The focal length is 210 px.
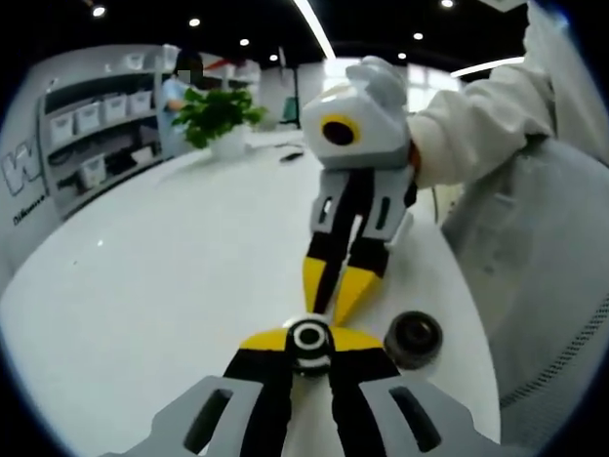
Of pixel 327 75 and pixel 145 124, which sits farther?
pixel 327 75

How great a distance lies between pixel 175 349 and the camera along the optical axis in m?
0.120

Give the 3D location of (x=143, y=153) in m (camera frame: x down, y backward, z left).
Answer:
(-0.878, -1.772, 1.870)

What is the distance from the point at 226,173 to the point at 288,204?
1.029ft

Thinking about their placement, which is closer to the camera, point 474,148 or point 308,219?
point 474,148

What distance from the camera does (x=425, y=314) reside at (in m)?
0.123

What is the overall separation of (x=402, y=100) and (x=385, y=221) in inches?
3.56

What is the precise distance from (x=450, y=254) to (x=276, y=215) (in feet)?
0.799

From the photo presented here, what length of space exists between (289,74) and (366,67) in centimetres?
523.7

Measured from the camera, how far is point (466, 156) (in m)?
0.167

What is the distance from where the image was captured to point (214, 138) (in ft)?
2.108

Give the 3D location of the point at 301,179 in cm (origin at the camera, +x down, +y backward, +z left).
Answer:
(-10.8, -44.8, 0.8)

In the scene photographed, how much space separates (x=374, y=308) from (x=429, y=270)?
0.084 m

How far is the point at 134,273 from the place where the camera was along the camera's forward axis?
19.4cm

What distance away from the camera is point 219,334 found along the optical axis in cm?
13.8

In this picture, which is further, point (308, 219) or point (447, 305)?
point (308, 219)

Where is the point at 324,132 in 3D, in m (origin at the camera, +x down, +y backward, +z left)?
(-0.067, -0.133, -0.014)

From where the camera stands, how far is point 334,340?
94mm

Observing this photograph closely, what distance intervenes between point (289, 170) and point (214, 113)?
14.74 inches

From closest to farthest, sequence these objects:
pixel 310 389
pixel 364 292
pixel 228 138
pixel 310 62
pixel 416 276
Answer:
pixel 310 389 → pixel 364 292 → pixel 416 276 → pixel 228 138 → pixel 310 62

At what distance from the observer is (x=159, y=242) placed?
0.255 meters

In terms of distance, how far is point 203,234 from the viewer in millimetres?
268

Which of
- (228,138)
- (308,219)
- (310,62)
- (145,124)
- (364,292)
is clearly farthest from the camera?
(310,62)
